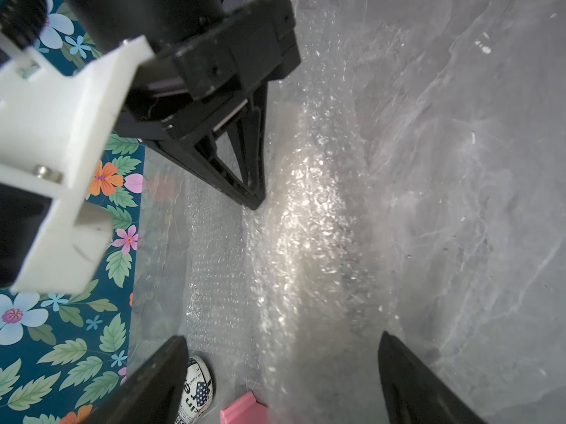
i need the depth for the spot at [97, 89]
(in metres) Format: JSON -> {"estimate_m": 0.087}
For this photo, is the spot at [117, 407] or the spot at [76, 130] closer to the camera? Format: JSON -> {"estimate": "spot at [117, 407]"}
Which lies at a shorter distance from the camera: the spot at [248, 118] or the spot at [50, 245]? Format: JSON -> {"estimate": "spot at [50, 245]"}
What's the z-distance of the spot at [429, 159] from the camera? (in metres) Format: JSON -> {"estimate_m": 0.164}
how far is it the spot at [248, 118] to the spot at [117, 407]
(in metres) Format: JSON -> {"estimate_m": 0.138}
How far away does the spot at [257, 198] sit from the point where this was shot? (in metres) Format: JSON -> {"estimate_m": 0.190}
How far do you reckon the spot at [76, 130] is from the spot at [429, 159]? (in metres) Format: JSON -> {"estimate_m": 0.193}
